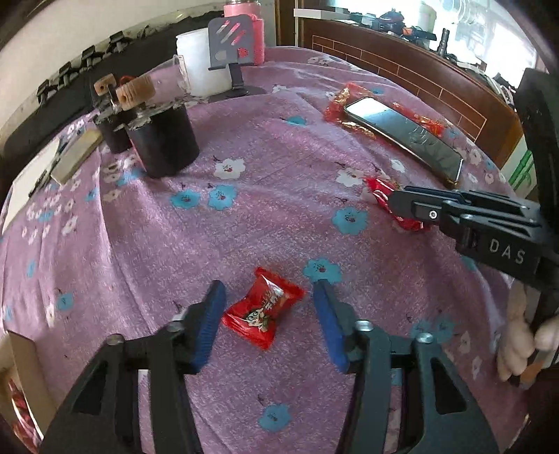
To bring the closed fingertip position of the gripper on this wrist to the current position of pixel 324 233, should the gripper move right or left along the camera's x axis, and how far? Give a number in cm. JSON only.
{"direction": "right", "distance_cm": 3.8}

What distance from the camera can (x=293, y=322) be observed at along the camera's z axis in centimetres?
11.6

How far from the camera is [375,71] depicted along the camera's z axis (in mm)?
652

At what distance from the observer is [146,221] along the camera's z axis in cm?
15.1

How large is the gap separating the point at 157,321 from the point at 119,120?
0.725 feet

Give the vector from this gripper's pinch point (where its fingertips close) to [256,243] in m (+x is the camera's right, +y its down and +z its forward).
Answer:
(-0.008, -0.025, 0.011)

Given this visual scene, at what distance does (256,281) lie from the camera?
0.121m

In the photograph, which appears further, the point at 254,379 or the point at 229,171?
the point at 229,171

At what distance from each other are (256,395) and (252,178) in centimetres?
15.4

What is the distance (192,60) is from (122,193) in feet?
0.660

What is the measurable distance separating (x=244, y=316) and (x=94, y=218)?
0.558ft

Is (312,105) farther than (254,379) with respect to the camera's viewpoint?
Yes

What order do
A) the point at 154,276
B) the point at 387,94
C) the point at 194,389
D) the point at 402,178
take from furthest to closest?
the point at 387,94 → the point at 402,178 → the point at 154,276 → the point at 194,389

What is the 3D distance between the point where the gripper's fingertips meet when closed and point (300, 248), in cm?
3.1

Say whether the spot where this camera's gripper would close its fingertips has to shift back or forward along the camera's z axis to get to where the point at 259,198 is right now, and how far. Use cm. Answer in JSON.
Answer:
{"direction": "forward", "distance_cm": 3.0}

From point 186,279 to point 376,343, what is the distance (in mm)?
114

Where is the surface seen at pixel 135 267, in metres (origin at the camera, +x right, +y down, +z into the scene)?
(-0.097, 0.028, 0.132)

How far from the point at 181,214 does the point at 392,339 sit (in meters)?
0.154

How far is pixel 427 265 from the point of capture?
0.126 meters

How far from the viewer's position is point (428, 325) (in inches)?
4.12

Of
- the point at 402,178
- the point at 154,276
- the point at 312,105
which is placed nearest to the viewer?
the point at 154,276

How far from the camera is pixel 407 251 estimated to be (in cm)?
13.4

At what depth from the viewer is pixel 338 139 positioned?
192 mm

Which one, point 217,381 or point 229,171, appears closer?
point 217,381

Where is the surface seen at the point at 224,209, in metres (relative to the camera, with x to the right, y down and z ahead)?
(-0.033, -0.015, 0.156)

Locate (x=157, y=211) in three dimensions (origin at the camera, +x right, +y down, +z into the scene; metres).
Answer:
(-0.089, -0.014, 0.155)

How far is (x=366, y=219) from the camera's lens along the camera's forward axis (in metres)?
0.149
